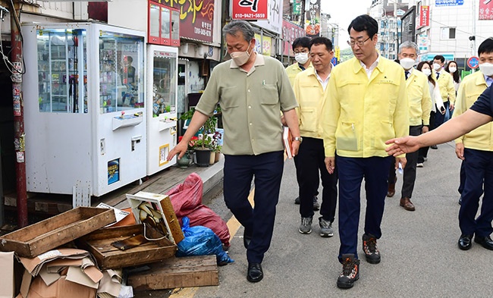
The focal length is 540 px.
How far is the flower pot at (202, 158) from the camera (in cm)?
882.0
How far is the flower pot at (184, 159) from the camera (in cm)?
871.1
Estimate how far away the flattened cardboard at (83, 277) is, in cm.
371.1
